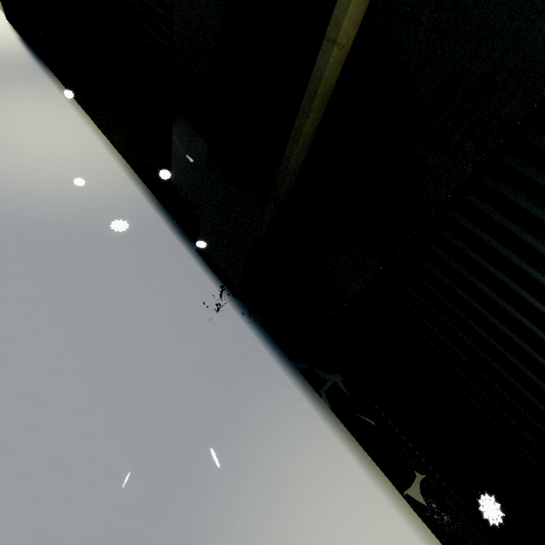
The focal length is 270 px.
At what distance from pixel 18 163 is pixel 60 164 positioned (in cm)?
49

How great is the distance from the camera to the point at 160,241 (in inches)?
147

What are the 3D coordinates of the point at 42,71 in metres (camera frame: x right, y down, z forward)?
(-4.61, -4.01, 5.45)

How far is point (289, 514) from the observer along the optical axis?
236 centimetres

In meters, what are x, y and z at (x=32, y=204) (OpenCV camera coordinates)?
(-3.08, -0.87, 3.51)

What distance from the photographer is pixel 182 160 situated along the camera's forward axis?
3.53m

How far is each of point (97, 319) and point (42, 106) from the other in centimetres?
446

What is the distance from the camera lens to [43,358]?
8.29ft

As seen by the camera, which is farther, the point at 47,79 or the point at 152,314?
the point at 47,79

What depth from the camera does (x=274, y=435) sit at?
269 centimetres

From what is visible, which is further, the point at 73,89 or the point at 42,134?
the point at 73,89

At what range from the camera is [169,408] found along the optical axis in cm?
257

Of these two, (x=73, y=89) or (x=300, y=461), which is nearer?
(x=300, y=461)

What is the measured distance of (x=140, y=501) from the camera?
214cm

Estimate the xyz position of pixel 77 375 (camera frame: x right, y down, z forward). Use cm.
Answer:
(-180, 95, 252)

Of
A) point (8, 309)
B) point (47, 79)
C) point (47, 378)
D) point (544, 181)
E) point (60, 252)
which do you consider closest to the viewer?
point (544, 181)

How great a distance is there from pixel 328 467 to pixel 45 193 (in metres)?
4.75

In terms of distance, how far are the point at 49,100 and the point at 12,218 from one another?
308cm

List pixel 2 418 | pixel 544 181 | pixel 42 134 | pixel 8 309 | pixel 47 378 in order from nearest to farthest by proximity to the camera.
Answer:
1. pixel 544 181
2. pixel 2 418
3. pixel 47 378
4. pixel 8 309
5. pixel 42 134

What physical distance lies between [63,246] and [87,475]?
96.6 inches

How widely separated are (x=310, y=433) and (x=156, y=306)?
2169 mm

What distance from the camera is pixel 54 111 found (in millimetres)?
4793

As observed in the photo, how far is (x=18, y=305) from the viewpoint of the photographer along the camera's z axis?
2734mm
